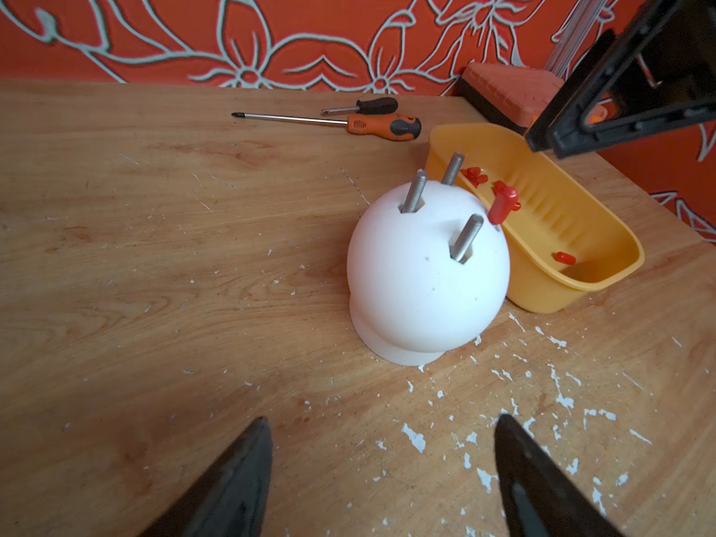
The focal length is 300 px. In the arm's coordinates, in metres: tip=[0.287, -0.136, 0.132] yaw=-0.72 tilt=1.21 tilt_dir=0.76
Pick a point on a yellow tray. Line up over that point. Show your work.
Yellow tray: at (562, 220)
Going straight down, the gripper lands at: (335, 486)
Error right in the image ≈ 0.262 m
Error up in the image ≈ 0.266 m
Image right, in the arm's axes = (cos(yaw), sin(yaw)) = (cos(-0.72), sin(-0.72)) = (0.752, -0.659)
Image up, in the arm's axes = (-sin(yaw), cos(yaw)) = (0.659, 0.752)
Move = error right × image right + error up × image up = 0.262 × (0.752, -0.659) + 0.266 × (0.659, 0.752) = (0.372, 0.027) m
Goal = tip + move = (0.287, -0.136) + (0.372, 0.027) = (0.659, -0.109) m
Distance to move = √(0.372² + 0.027²) = 0.373 m
Lined up to begin with (within 0.02 m)? 0.373 ≥ 0.02, so no
